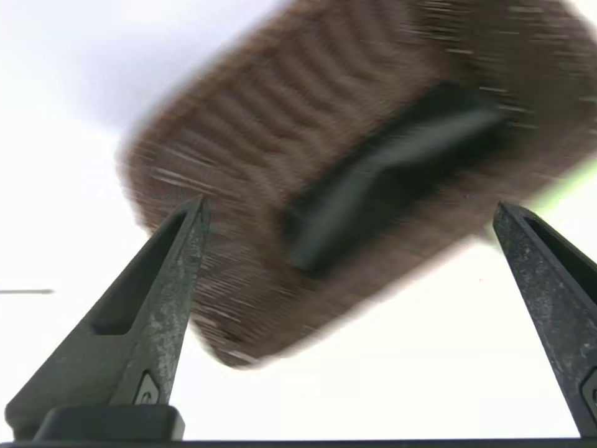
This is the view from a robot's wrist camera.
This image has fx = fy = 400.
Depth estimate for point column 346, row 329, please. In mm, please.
About 336 mm from the camera.
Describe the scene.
A blurry brown woven-looking basket sits on a white surface, with a long, dark, shiny item inside it. Two dark gripper fingers reach in from the left and right edges, and a bit of bright green shows near the right one.
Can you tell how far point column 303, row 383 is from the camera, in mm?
It's roughly 342 mm from the lens.
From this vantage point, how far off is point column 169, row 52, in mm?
About 291 mm from the camera.
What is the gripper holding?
The gripper isn't holding anything; its jaws are open.
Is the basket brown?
Yes, it's brown.
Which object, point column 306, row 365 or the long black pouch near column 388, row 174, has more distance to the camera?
Point column 306, row 365 is further.
